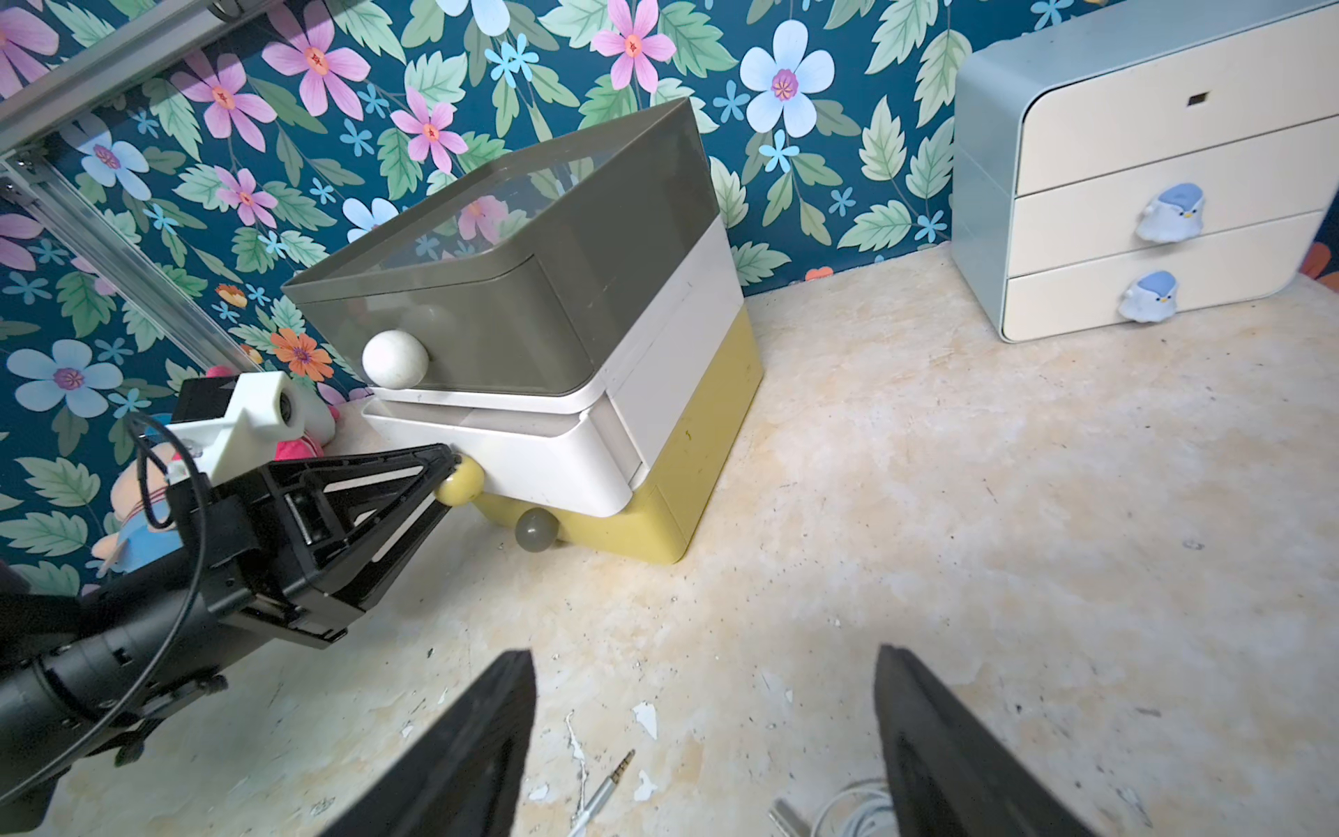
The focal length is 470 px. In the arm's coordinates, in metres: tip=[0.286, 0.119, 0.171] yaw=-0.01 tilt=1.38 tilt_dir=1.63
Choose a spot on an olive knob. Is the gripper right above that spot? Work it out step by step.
Olive knob: at (538, 531)
Spot straight below the gripper: below the picture
Gap right in the picture ≈ -0.151 m
Gap up in the picture ≈ 0.157 m
Picture right, in the arm's axes = (cos(yaw), sin(yaw)) = (cos(-0.01), sin(-0.01)) = (1.000, -0.010)
Picture up, in the arm's axes = (-sin(yaw), cos(yaw)) = (0.010, 1.000)
Move = gap right · picture right + gap up · picture up = -0.151 · (1.000, -0.010) + 0.157 · (0.010, 1.000) = (-0.149, 0.159) m
Goal = tip + move = (0.286, 0.119) + (-0.149, 0.159) = (0.137, 0.278) m
Distance to move = √((-0.149)² + 0.159²) = 0.218 m
Lined up (within 0.02 m)? 0.218 ≥ 0.02, so no
